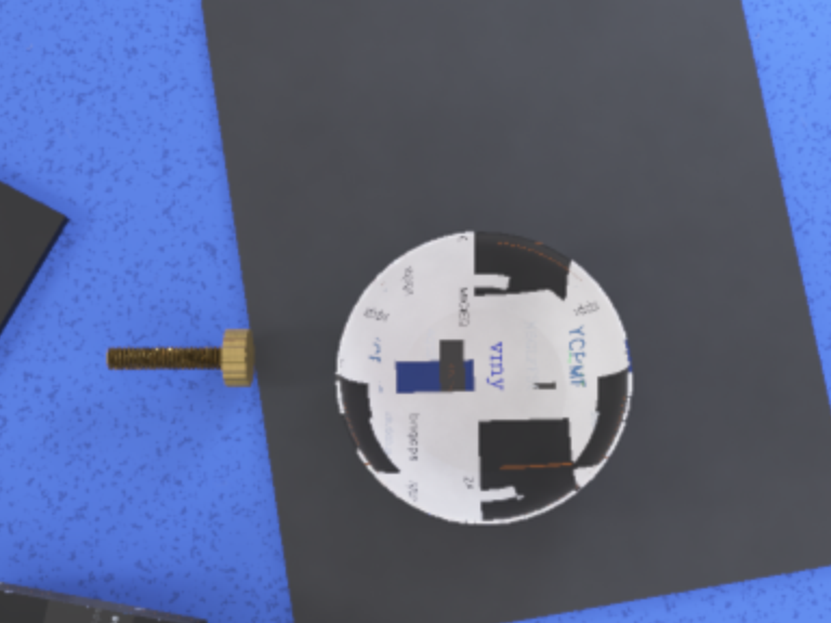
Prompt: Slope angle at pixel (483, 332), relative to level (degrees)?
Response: 0

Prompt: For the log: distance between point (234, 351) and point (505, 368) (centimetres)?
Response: 13.3

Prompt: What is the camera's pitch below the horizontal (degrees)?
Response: 79

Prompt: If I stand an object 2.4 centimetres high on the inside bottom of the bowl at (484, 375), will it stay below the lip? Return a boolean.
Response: True

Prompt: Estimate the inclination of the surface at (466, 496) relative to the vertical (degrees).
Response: 43

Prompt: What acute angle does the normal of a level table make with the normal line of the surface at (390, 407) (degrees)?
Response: 36

